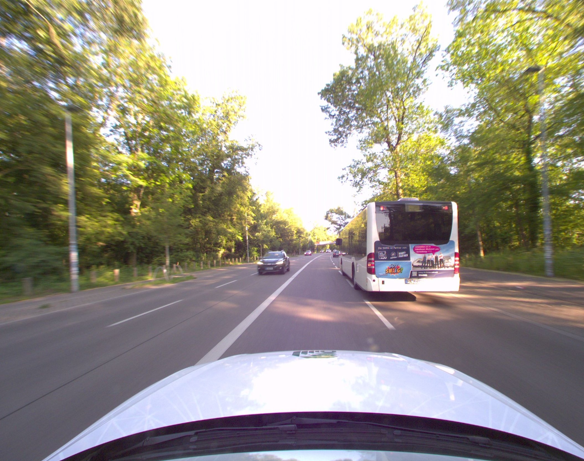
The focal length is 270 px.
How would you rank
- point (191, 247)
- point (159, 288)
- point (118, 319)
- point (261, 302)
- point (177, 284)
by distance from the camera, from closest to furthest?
point (118, 319) → point (261, 302) → point (159, 288) → point (177, 284) → point (191, 247)

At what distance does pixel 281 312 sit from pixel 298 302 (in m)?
1.23

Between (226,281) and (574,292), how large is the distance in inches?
564

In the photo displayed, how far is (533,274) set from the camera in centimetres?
1110

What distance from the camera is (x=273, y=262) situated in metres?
18.0

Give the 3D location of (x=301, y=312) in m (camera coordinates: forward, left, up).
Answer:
(6.76, -0.28, -2.07)

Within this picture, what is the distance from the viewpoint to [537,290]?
816 cm

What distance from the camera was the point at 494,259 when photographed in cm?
1457

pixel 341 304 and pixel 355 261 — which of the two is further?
pixel 355 261

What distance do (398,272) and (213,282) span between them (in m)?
11.0

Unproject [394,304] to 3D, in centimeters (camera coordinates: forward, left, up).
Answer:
(740, -296, -210)

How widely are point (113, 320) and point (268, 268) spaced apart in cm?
1117

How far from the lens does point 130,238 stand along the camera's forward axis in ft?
73.6

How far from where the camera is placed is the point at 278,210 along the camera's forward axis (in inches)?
2658

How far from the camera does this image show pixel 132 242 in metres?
22.4

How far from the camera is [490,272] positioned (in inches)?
517

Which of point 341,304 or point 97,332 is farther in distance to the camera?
point 341,304

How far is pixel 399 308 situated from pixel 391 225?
226 centimetres

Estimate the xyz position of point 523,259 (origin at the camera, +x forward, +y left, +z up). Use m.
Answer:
(11.95, -11.05, -1.36)

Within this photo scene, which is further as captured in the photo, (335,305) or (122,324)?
(335,305)

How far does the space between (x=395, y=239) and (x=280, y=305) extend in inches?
148

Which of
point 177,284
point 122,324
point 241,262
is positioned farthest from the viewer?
point 241,262

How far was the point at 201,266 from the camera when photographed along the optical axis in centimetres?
2790
